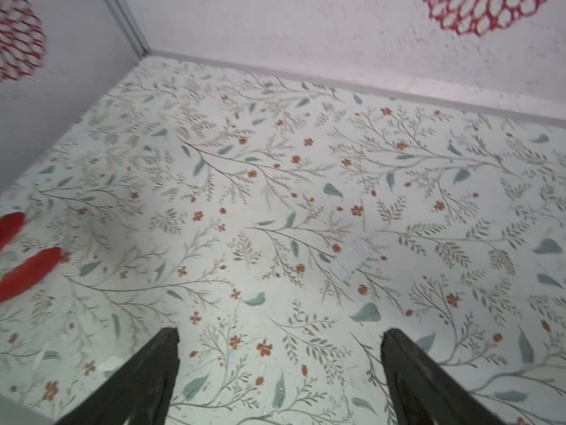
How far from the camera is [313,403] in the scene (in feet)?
0.804

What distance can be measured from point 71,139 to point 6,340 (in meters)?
0.353

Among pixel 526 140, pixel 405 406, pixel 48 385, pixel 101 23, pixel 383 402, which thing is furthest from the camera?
pixel 101 23

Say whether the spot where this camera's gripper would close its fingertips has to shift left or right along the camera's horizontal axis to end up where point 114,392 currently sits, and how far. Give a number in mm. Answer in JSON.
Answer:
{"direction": "left", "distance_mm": 43}

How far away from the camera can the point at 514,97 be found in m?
0.393

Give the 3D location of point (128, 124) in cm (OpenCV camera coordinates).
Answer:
(-32.1, -17.1, 48.7)

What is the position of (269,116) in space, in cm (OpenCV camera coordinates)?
(-2.7, -17.0, 44.4)

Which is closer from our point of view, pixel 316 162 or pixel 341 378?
pixel 341 378

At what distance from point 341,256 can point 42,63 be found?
27.85 inches

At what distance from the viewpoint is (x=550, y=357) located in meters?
0.238

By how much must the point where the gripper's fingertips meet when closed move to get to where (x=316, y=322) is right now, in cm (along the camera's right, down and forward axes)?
(4.0, 7.1, 18.2)

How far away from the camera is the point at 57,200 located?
41.4 centimetres

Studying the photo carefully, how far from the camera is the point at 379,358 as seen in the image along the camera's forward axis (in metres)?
0.255

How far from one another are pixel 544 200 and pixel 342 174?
0.256 metres

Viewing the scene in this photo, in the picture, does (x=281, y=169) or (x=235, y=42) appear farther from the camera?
(x=235, y=42)

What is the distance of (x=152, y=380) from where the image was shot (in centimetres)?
7.8

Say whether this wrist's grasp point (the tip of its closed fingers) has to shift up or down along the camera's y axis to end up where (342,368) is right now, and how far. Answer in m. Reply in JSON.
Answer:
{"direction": "down", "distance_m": 0.106}

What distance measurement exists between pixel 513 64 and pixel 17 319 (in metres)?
0.799

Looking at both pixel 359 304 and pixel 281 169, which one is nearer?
pixel 359 304

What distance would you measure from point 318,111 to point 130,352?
439mm

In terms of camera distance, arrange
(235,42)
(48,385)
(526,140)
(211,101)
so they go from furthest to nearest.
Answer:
(235,42)
(211,101)
(526,140)
(48,385)

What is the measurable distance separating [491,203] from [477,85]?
221 mm

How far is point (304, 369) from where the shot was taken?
25.9 cm

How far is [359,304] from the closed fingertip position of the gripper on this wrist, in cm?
21.3

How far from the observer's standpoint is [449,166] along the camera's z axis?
34.8 cm

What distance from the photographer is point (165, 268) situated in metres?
0.331

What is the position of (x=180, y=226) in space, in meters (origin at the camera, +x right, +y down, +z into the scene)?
(-0.155, 0.020, 0.359)
